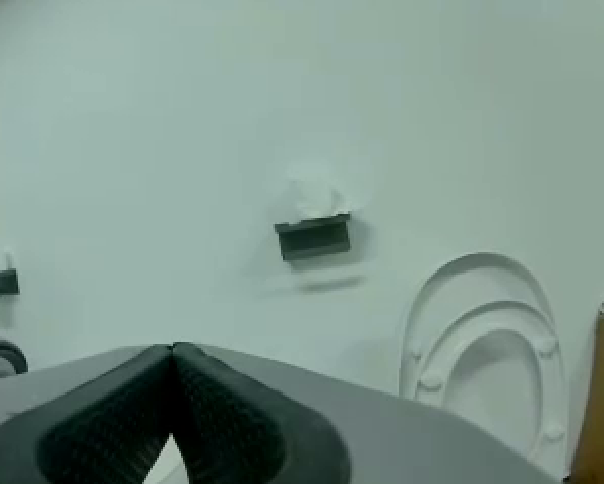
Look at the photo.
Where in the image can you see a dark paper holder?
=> <314, 236>
